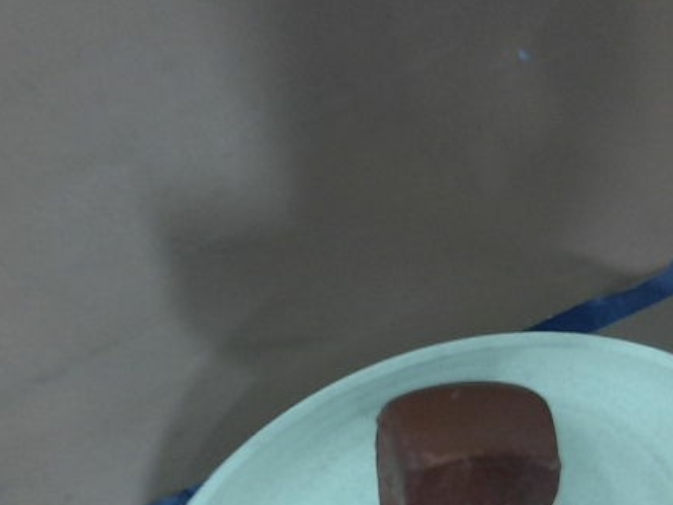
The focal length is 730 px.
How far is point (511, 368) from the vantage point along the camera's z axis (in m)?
0.183

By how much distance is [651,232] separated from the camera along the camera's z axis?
0.188 m

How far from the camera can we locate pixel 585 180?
183mm

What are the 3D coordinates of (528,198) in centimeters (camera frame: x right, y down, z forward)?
(4.9, -1.4, 18.4)

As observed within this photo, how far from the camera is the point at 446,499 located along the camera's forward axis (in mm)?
135

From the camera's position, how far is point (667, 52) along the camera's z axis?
176 mm

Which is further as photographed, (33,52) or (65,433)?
(65,433)

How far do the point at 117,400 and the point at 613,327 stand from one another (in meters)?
0.134

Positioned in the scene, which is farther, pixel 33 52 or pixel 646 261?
pixel 646 261

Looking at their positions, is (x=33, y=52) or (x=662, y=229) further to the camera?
(x=662, y=229)

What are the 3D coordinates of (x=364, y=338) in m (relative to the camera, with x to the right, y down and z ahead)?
(0.007, 0.023, 0.191)

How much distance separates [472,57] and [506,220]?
1.60 inches

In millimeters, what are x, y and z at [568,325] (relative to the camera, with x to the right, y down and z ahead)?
(63, 20, 194)

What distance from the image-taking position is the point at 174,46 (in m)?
0.169

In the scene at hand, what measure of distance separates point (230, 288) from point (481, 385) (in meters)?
0.068

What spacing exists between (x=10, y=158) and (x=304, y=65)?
7.0 centimetres

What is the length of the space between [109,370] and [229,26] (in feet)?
0.292

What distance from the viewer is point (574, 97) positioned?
0.582 ft

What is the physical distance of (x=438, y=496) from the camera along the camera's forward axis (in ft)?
0.444

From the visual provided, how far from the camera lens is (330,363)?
0.632 feet

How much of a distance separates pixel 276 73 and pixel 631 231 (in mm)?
99
